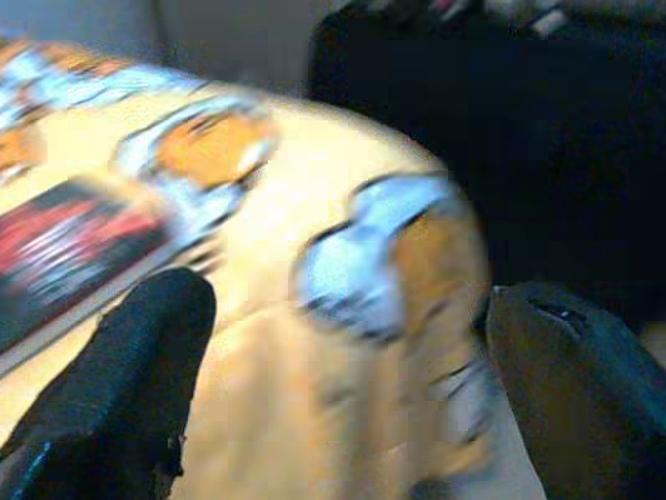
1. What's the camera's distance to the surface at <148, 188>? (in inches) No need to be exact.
15
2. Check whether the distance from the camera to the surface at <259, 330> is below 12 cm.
Nope
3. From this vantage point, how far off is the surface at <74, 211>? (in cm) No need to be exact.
36
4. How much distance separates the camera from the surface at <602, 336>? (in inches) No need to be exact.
3
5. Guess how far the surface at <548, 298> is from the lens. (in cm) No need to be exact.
9
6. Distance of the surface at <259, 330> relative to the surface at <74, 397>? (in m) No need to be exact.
0.25
